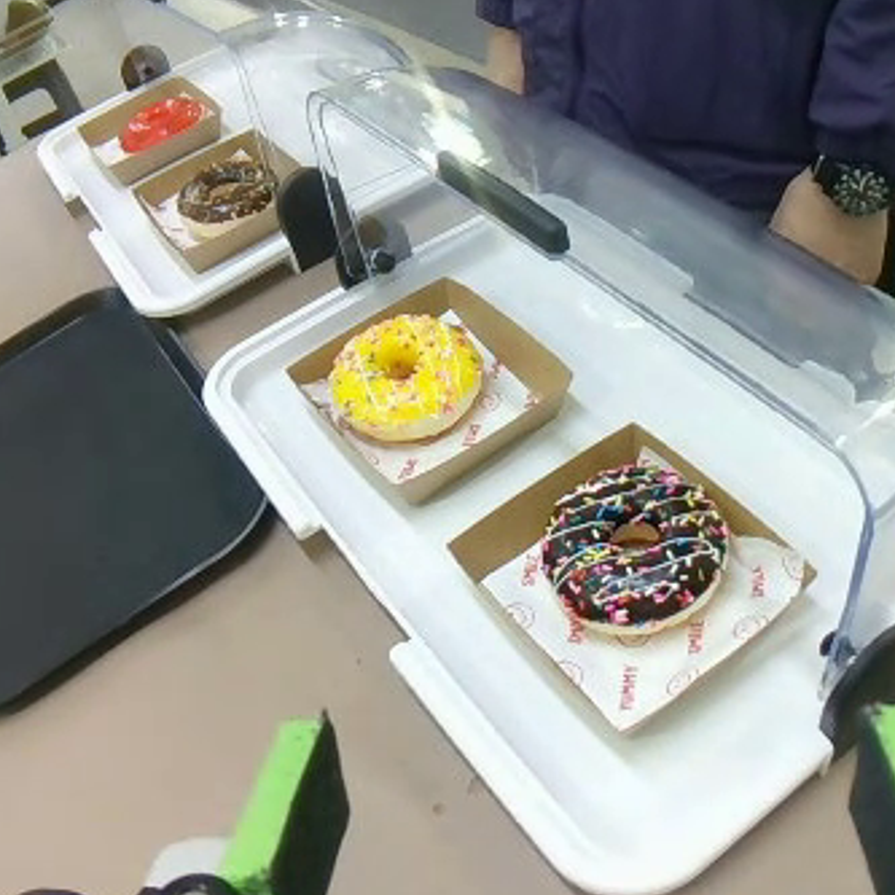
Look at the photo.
In camera coordinates, the yellow sprinkled donut at <407, 374> has a depth of 0.582 meters.
The distance between the lens and the black tray at <65, 487> is 0.609 meters.
A grasp on the yellow sprinkled donut at <407, 374> requires a jaw opening of about 0.091 meters.
The yellow sprinkled donut at <407, 374> lies at a distance from the white tray at <627, 815> of about 0.296 meters.
